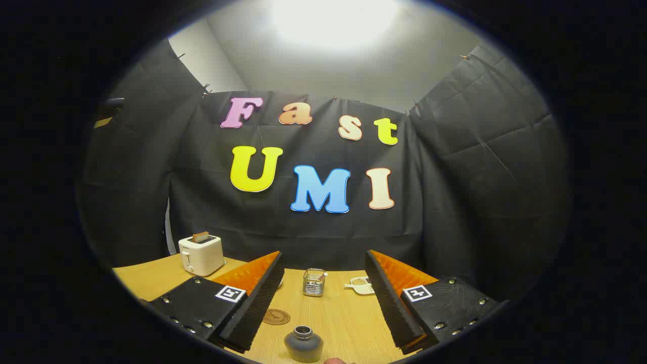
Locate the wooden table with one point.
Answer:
[343,318]

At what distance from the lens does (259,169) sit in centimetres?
86.1

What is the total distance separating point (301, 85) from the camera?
1458mm

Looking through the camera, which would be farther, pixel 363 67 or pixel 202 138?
pixel 363 67

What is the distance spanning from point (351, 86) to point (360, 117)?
2.679 feet

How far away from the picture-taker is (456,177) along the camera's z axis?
62.1 cm

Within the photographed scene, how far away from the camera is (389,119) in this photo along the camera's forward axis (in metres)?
1.006

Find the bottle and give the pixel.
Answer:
(304,344)

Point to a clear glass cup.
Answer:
(314, 282)

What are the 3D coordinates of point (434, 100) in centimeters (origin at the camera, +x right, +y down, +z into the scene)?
(70.0, -66.6, 76.3)

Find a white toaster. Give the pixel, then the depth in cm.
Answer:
(200, 255), 43.4 cm

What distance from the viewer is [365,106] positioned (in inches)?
40.18

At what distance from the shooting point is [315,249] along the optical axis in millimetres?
794

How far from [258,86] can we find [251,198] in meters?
1.688

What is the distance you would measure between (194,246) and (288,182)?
59.4 centimetres

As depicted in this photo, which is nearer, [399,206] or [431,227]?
[431,227]

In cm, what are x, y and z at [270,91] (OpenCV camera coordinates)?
(-43.4, -85.0, 99.6)

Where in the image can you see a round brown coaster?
[275,317]

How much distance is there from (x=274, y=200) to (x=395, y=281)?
2.663 ft

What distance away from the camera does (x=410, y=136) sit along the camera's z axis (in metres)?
0.966

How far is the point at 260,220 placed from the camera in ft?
2.650

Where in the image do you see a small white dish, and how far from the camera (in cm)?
(361, 285), 51.2 cm

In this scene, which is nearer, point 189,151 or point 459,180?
point 459,180
